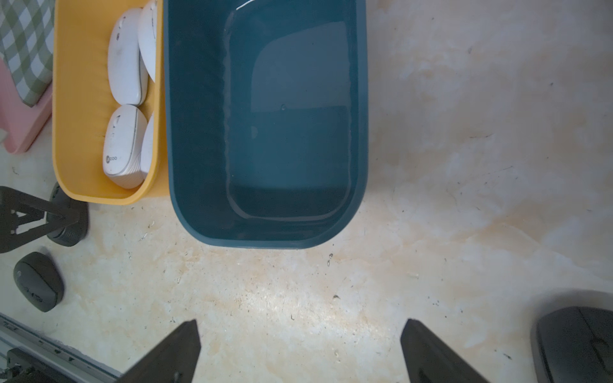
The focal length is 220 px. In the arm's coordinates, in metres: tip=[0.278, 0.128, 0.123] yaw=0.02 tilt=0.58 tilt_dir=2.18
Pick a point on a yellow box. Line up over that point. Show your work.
Yellow box: pixel (86, 104)
Going straight down, the gripper lands at: (344, 261)
Gap right in the picture ≈ -0.294 m
Gap up in the picture ≈ 0.157 m
Picture right, in the arm's axes = (cos(yaw), sin(yaw)) = (cos(0.02), sin(0.02)) = (1.000, 0.020)
Picture up, in the arm's axes = (-sin(yaw), cos(yaw)) = (-0.020, 1.000)
Move = gap right × picture right + gap up × picture up = -0.294 × (1.000, 0.020) + 0.157 × (-0.020, 1.000) = (-0.297, 0.151) m
Goal = tip + move = (0.278, 0.128) + (-0.297, 0.151) = (-0.019, 0.279) m
Length of the move = √((-0.297)² + 0.151²) = 0.333 m
Lined up before the move (within 0.02 m)? 0.333 ≥ 0.02, so no
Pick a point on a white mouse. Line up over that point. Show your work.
White mouse: pixel (128, 78)
Going straight down, the gripper lands at: (344, 261)
Gap right in the picture ≈ -0.246 m
Gap up in the picture ≈ 0.185 m
Picture right, in the arm's axes = (cos(yaw), sin(yaw)) = (cos(0.02), sin(0.02)) = (1.000, 0.020)
Picture up, in the arm's axes = (-sin(yaw), cos(yaw)) = (-0.020, 1.000)
Move = gap right × picture right + gap up × picture up = -0.246 × (1.000, 0.020) + 0.185 × (-0.020, 1.000) = (-0.250, 0.180) m
Goal = tip + move = (0.278, 0.128) + (-0.250, 0.180) = (0.028, 0.308) m
Length of the move = √((-0.250)² + 0.180²) = 0.308 m
Lined up before the move (within 0.02 m)? 0.308 ≥ 0.02, so no
